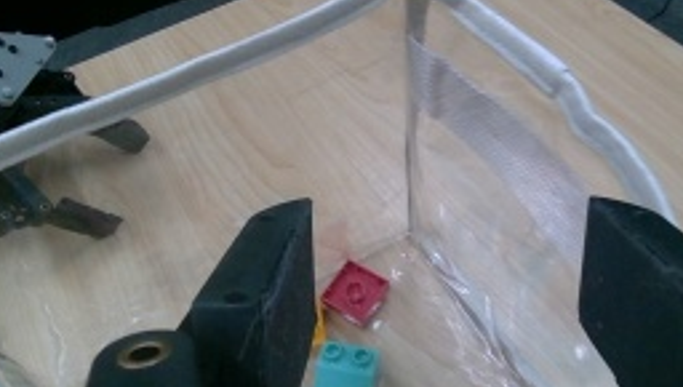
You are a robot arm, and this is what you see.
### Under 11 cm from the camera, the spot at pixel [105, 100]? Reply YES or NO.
NO

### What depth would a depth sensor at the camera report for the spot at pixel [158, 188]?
44 cm

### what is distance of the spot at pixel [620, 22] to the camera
51 cm

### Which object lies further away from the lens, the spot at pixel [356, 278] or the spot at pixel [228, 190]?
The spot at pixel [228, 190]

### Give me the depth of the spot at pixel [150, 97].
20 cm

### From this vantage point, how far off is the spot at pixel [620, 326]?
9 cm

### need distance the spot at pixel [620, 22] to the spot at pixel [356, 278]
35 cm

